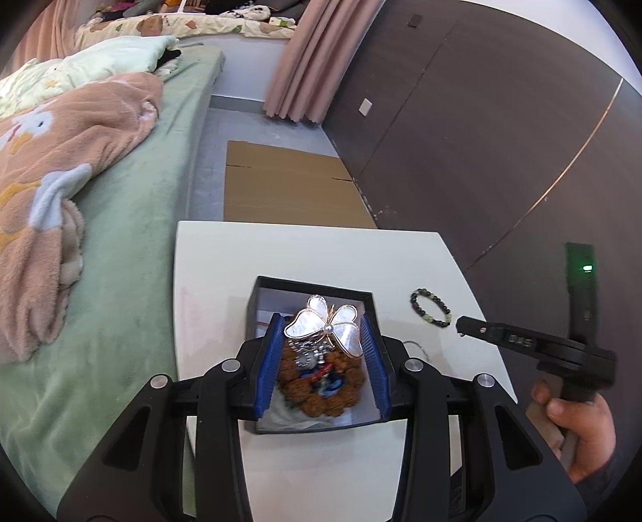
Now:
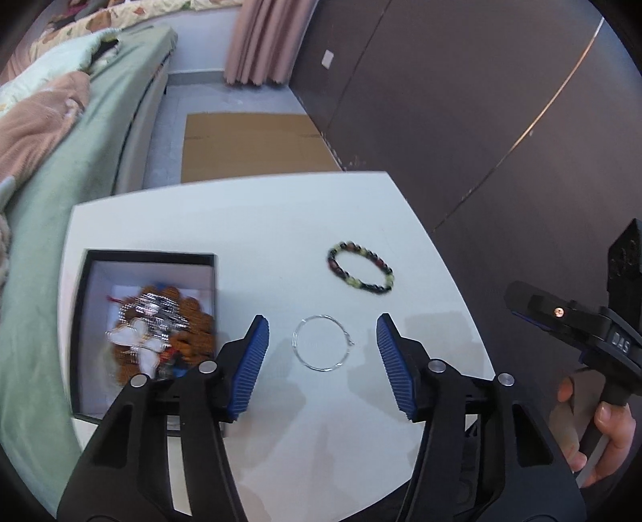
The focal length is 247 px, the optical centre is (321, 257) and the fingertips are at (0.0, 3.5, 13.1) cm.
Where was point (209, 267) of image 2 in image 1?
[361, 302]
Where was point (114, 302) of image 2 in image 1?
[259, 325]
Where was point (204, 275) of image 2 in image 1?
[354, 308]
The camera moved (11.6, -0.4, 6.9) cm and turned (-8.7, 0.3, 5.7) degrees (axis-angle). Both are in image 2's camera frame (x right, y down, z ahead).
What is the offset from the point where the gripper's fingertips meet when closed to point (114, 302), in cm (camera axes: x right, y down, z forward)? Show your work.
Same point in image 1: (259, 325)
Lens distortion: too large to triangulate
Depth by eye ≈ 15.3 cm
Right of the camera ≈ -17.7 cm
Down from the camera ≈ 3.8 cm
From the fingertips = (right, down, depth) - fingertips = (-17.7, 3.8, 15.3) - (0.0, 3.5, 13.1) = (-17.7, 0.3, 2.2) cm
Would closing now pinch that exact spot? no
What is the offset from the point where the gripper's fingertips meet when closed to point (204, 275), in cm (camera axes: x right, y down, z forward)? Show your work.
Same point in image 1: (354, 308)
Lens distortion: too large to triangulate
Depth by eye ≈ 16.5 cm
Right of the camera ≈ -8.5 cm
Down from the camera ≈ 1.3 cm
From the fingertips = (right, down, depth) - fingertips = (-8.5, 1.3, 16.5) - (0.0, 3.5, 13.1) = (-8.5, -2.2, 3.4) cm
Would closing now pinch that exact spot? no
